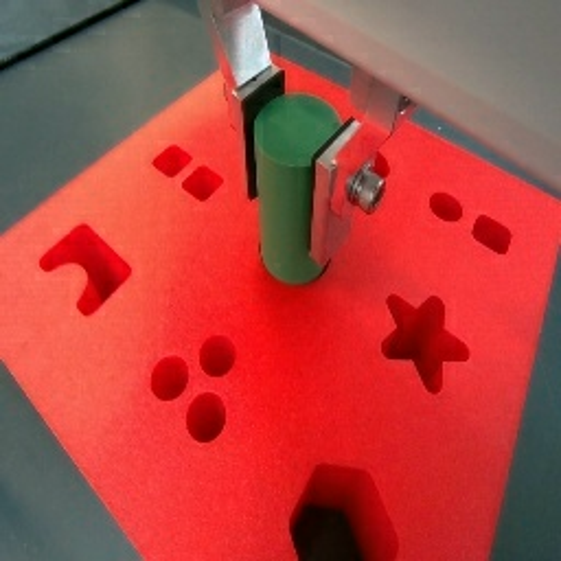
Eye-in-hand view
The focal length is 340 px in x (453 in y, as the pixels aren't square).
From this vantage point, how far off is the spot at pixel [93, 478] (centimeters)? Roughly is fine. 12 cm
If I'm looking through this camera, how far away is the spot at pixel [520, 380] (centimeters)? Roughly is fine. 14 cm
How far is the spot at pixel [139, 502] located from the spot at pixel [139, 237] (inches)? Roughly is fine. 4 in
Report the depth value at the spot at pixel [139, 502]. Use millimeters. 114 mm
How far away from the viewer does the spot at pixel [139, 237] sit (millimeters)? 171 mm
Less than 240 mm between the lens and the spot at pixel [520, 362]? yes
